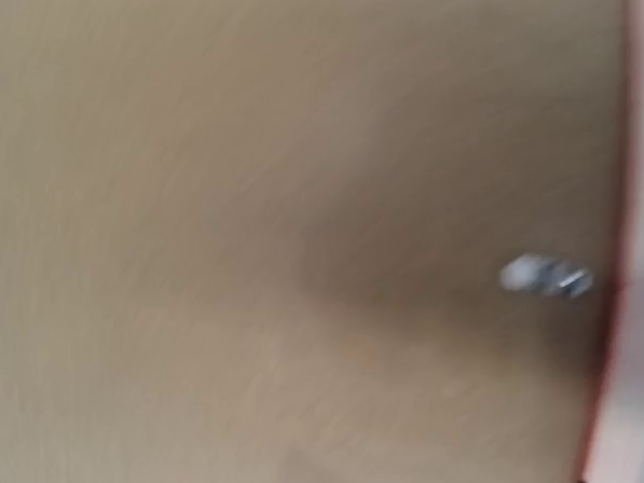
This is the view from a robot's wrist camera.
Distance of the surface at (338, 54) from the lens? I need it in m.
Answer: Around 0.169 metres.
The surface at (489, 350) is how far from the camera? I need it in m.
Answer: Around 0.154 metres.
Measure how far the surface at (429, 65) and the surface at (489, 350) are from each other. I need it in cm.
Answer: Around 8.7 centimetres.
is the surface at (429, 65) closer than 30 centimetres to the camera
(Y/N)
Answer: Y.
